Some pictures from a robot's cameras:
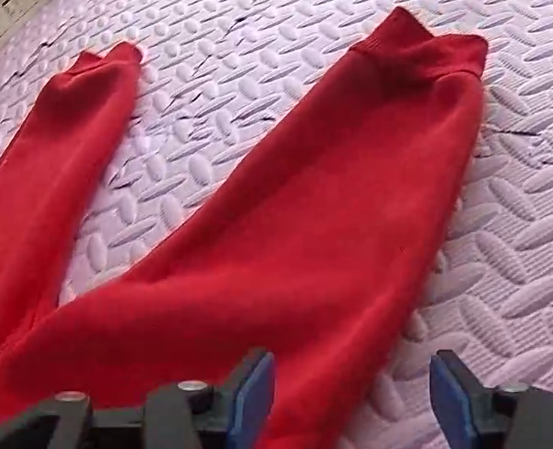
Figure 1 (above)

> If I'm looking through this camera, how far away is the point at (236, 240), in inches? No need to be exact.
11 inches
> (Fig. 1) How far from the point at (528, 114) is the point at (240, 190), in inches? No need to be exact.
7 inches
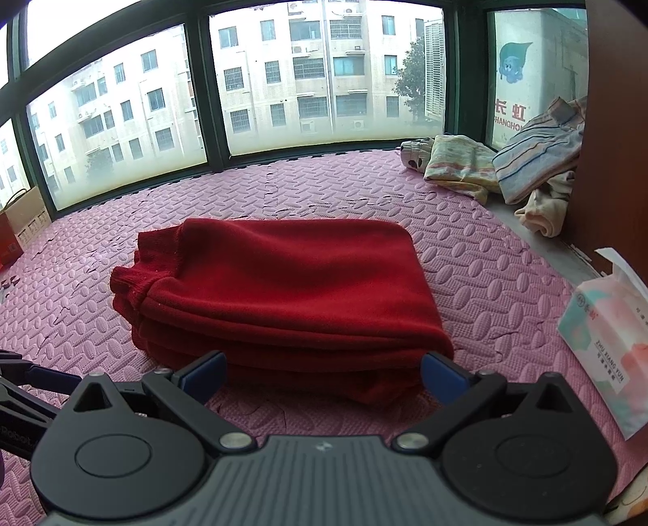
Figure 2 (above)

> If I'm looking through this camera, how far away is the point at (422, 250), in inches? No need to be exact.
13 inches
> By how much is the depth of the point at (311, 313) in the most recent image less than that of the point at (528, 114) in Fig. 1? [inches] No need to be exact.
5 inches
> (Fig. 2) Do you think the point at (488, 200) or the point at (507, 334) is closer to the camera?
the point at (507, 334)
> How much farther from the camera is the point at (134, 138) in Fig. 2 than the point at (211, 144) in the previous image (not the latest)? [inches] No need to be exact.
9 inches
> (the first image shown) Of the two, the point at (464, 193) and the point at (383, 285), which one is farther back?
the point at (464, 193)
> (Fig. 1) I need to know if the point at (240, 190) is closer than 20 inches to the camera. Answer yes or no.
yes
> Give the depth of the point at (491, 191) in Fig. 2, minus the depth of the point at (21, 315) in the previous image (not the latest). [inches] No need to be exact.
5 inches
